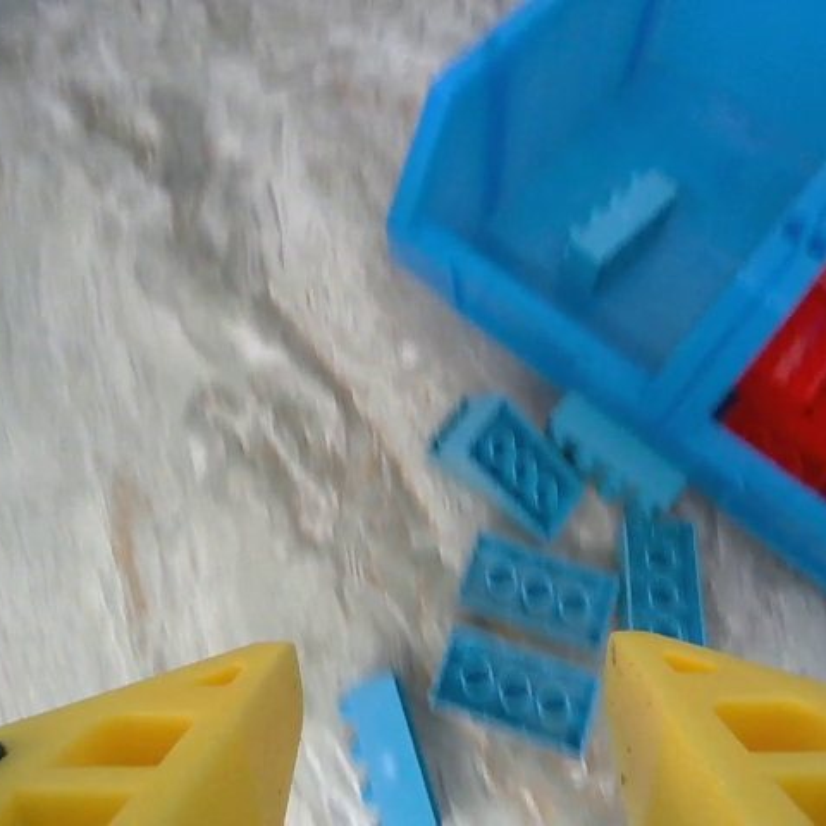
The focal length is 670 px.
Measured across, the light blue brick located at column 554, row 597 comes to 3.2cm.
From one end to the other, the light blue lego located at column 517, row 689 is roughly 6.4cm.
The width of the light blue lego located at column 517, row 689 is 3.1cm.
